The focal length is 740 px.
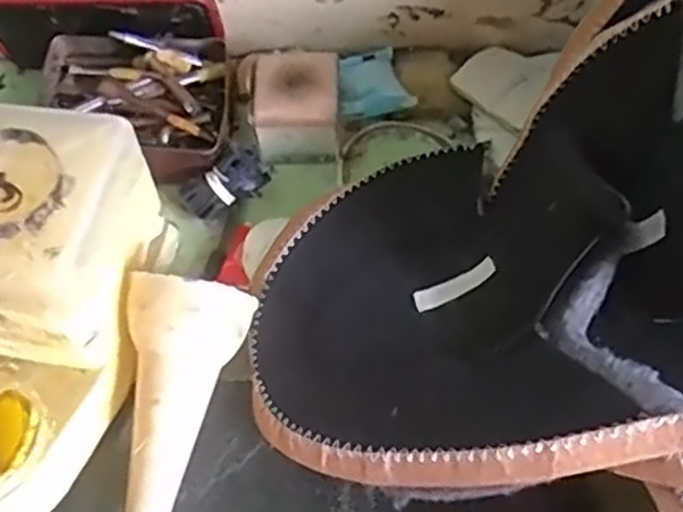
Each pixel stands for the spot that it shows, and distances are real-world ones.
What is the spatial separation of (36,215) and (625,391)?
0.935 ft

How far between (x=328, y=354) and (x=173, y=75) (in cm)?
23.0

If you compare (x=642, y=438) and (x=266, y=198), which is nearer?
(x=642, y=438)

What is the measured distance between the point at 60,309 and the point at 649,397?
274 millimetres

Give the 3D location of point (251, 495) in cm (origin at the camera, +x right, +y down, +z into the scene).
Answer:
(-5.0, 13.4, 41.2)

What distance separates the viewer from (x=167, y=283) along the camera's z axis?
39.4 centimetres

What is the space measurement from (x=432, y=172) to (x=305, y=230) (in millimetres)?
89

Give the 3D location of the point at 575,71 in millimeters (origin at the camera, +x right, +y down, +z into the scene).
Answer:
(127, -101, 410)

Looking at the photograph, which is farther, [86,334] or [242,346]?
[242,346]

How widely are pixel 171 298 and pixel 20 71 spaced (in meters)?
0.276

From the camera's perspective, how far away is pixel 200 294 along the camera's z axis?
395mm

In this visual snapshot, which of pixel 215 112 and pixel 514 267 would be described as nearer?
pixel 514 267

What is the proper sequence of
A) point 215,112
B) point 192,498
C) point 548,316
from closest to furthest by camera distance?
point 548,316, point 192,498, point 215,112

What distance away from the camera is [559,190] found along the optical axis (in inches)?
15.12

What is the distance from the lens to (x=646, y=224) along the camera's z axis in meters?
0.361

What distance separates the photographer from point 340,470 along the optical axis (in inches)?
14.75

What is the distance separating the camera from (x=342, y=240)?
0.447m

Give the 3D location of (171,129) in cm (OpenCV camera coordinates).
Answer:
(-11.4, -8.4, 49.2)

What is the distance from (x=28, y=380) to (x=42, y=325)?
60mm

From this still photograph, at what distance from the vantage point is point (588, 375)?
14.05 inches

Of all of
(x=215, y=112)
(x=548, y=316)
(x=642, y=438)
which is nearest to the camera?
(x=642, y=438)

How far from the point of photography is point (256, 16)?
0.519 meters

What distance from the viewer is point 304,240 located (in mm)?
450
